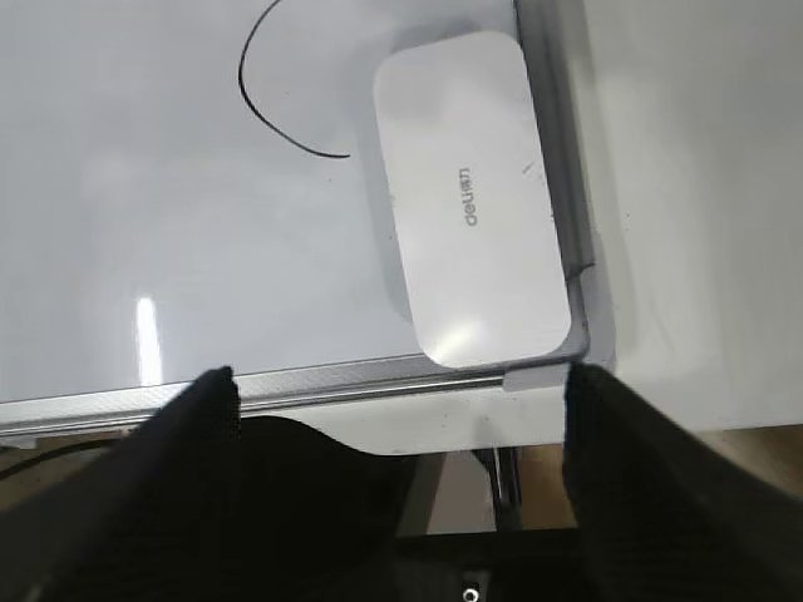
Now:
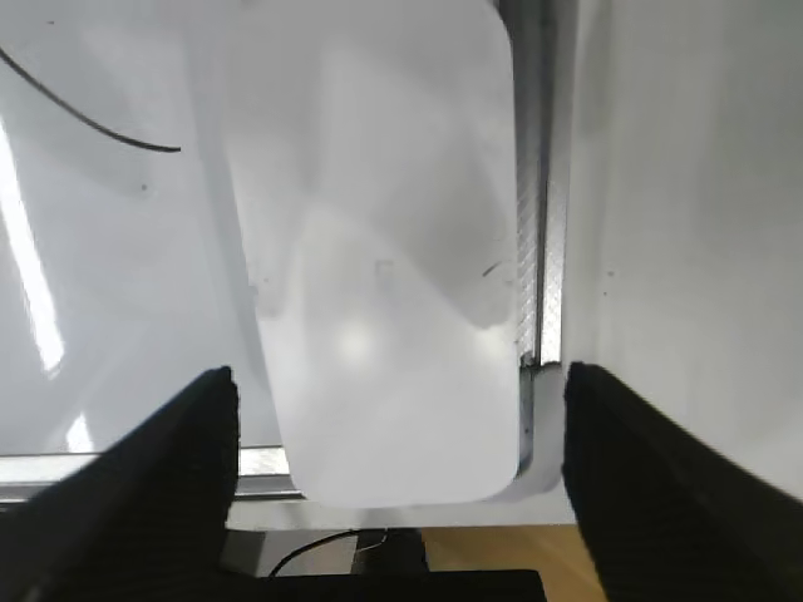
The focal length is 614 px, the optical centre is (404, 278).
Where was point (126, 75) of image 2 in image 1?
[321, 119]
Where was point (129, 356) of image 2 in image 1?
[312, 295]
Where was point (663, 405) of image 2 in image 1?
[692, 313]
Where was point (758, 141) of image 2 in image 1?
[705, 110]
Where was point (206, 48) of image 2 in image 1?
[364, 98]
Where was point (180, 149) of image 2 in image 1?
[349, 156]
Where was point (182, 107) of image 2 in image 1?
[350, 132]
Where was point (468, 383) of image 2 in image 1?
[524, 246]
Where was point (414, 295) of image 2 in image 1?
[484, 189]
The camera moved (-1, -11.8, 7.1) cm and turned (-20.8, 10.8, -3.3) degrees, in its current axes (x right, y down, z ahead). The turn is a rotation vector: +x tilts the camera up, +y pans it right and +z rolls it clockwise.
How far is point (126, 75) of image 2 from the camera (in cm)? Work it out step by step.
In image 1: (321, 119)
Lens distortion: small
Without the rotation = (321, 119) rotated by (20.8, -10.8, 3.3) degrees = (188, -184)
Parallax in y = -184 − 75 = -259 px
Pixels from centre = -184 − 278 = -462 px
Depth = (focal length × move down − pixels from centre × move ahead) ÷ parallax = (614 × (-11.8) − (-462) × 7.1) ÷ (-259) = (-7245.2 − (-3280.2)) ÷ (-259) = -3965 ÷ (-259) = 15.3 cm
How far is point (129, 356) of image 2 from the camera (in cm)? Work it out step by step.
In image 1: (312, 295)
Lens distortion: small
Without the rotation = (312, 295) rotated by (20.8, -10.8, 3.3) degrees = (184, 49)
Parallax in y = 49 − 356 = -307 px
Pixels from centre = 49 − 278 = -229 px
Depth = (focal length × move down − pixels from centre × move ahead) ÷ parallax = (614 × (-11.8) − (-229) × 7.1) ÷ (-307) = (-7245.2 − (-1625.9)) ÷ (-307) = -5619.3 ÷ (-307) = 18.3 cm
